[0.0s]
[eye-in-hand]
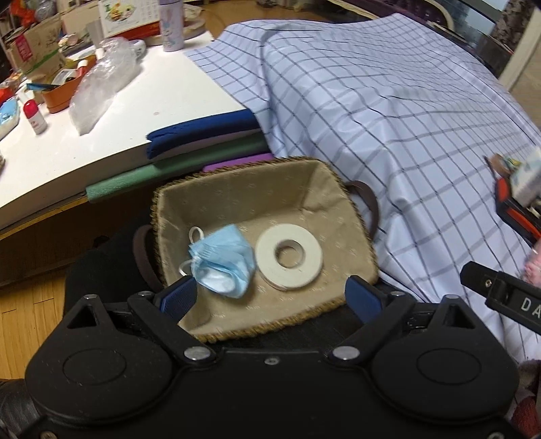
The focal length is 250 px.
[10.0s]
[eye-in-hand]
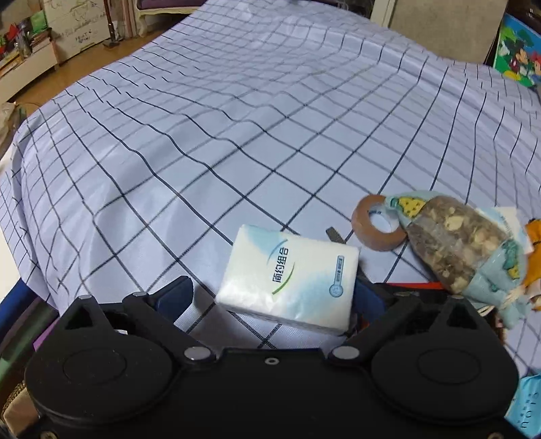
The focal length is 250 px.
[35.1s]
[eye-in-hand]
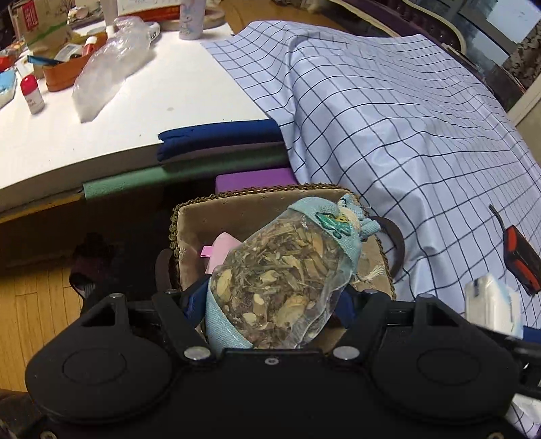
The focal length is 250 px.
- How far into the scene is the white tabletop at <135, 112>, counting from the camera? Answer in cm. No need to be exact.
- roughly 34 centimeters
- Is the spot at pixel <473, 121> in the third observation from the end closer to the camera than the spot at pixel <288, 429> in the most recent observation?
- no
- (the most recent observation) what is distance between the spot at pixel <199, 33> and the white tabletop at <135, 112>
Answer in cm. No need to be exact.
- roughly 33 centimeters
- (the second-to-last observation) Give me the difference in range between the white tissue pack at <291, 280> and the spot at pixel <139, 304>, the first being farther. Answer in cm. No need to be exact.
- roughly 4 centimeters
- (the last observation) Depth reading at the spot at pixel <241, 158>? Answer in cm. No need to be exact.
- roughly 40 centimeters
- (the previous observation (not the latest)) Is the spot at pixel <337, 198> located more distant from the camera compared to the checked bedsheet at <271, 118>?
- no
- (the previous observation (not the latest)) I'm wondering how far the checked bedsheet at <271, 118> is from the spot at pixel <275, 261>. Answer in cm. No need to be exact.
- roughly 17 centimeters
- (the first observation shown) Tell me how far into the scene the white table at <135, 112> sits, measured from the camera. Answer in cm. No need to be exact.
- roughly 39 centimeters
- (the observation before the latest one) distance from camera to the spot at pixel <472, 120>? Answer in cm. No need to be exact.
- roughly 29 centimeters
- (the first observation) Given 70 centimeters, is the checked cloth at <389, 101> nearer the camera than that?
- yes
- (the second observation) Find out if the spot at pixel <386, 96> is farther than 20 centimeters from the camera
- yes
